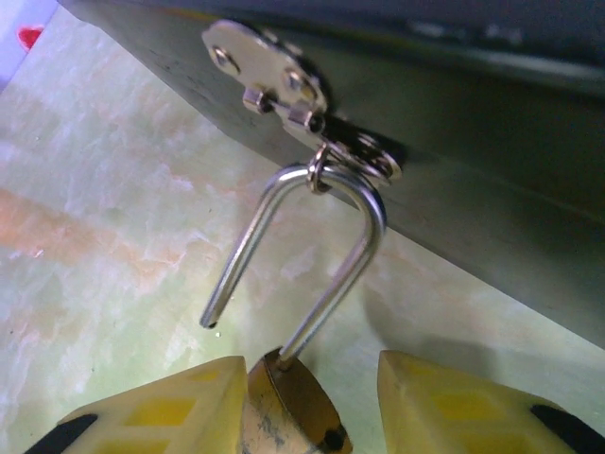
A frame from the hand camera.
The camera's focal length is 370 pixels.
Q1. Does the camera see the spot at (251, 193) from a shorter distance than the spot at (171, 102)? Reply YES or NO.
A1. YES.

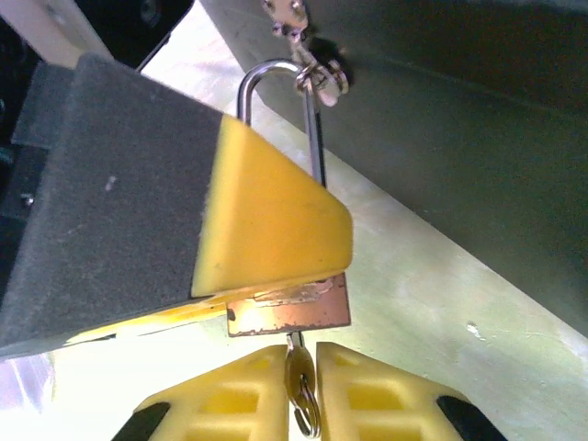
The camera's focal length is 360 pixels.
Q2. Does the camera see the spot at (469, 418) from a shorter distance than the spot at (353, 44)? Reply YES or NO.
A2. YES.

